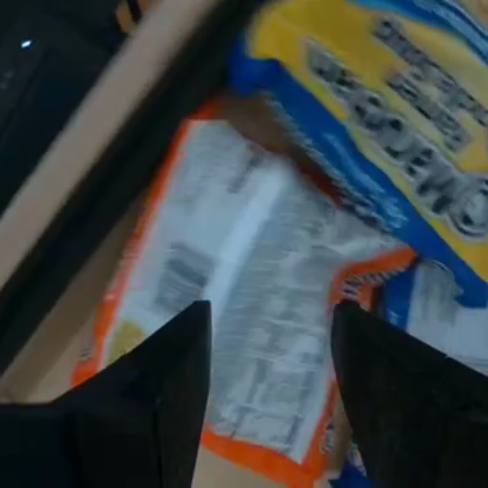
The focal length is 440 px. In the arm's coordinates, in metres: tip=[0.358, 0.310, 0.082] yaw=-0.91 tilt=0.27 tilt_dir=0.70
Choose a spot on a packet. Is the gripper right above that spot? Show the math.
Packet: at (263, 326)
Going straight down, the gripper lands at: (270, 295)
Offset right in the image ≈ -0.002 m
Offset up in the image ≈ -0.011 m
Image right, in the arm's axes = (cos(yaw), sin(yaw)) = (cos(-0.91), sin(-0.91)) = (0.614, -0.790)
Image up, in the arm's axes = (-sin(yaw), cos(yaw)) = (0.790, 0.614)
Move = offset right * image right + offset up * image up = -0.002 * (0.614, -0.790) + (-0.011) * (0.790, 0.614) = (-0.010, -0.005) m
Goal = tip + move = (0.358, 0.310) + (-0.010, -0.005) = (0.348, 0.305) m
Length of the move = sqrt((-0.010)^2 + (-0.005)^2) = 0.011 m
Lined up (within 0.02 m)? 0.011 < 0.02, so yes
